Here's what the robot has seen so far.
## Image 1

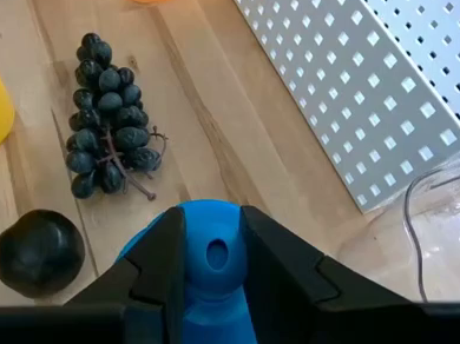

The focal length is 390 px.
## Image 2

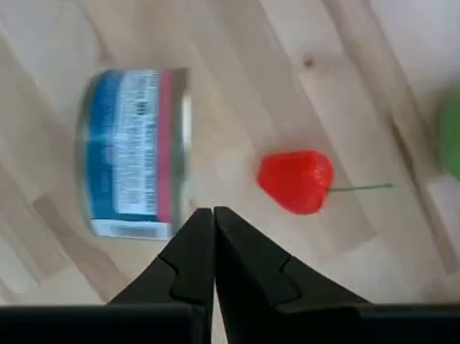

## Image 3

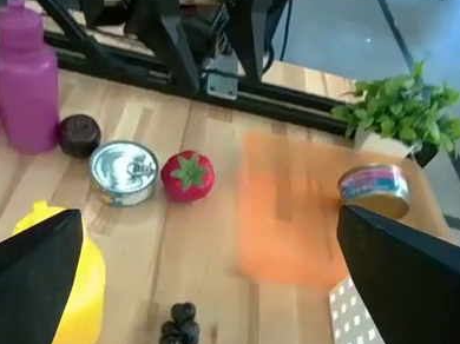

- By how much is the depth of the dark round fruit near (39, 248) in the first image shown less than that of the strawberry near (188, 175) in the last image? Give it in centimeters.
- 22.3 cm
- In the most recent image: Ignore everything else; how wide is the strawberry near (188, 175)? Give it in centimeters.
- 6.3 cm
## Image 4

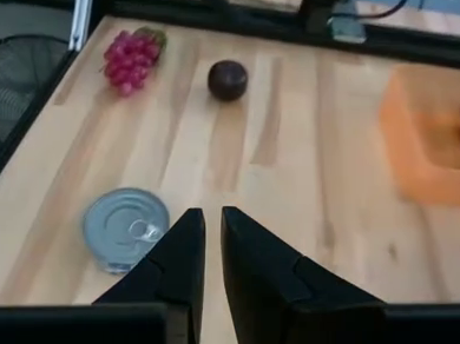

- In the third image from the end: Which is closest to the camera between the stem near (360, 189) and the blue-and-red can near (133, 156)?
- The blue-and-red can
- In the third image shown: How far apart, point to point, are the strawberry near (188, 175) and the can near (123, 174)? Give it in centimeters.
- 8.0 cm
